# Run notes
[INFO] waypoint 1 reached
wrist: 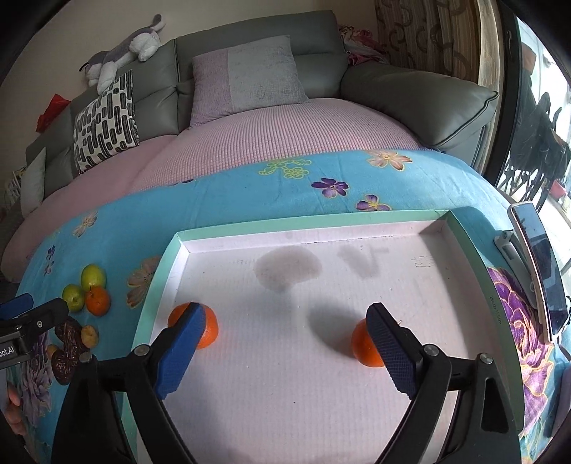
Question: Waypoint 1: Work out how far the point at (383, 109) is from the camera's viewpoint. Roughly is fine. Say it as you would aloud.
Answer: Nineteen inches.

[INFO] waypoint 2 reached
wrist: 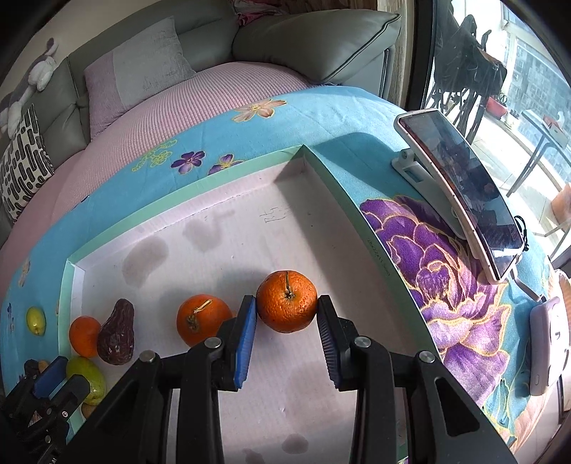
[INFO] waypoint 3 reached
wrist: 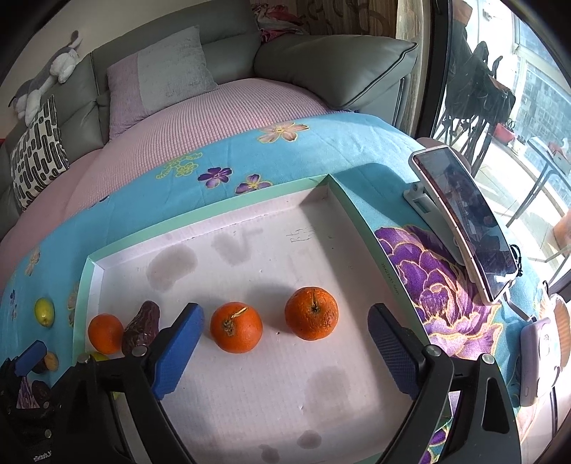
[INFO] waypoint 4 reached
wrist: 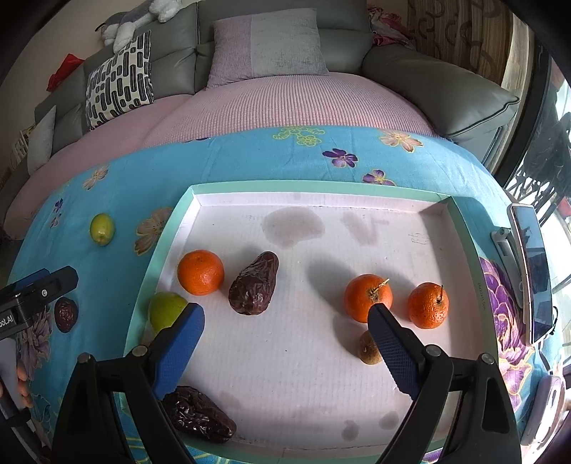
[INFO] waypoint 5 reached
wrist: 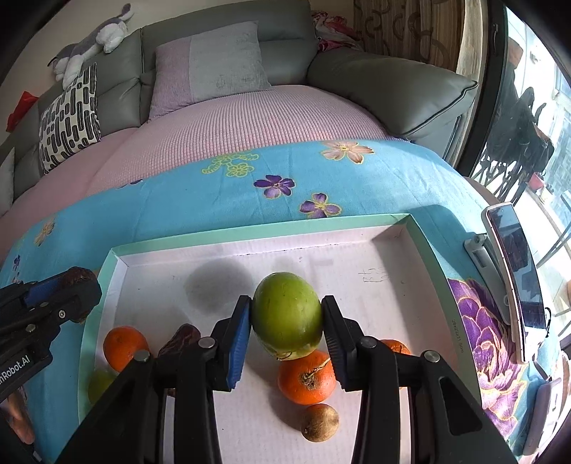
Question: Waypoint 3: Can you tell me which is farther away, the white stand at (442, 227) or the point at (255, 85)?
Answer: The point at (255, 85).

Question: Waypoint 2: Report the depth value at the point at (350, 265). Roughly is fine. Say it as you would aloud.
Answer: Six inches.

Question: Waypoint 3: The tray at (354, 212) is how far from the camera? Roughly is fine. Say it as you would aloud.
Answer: Seven inches.

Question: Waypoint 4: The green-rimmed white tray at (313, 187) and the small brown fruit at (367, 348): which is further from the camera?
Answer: The green-rimmed white tray.

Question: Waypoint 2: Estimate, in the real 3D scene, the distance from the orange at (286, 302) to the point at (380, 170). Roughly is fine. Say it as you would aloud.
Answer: Six inches.

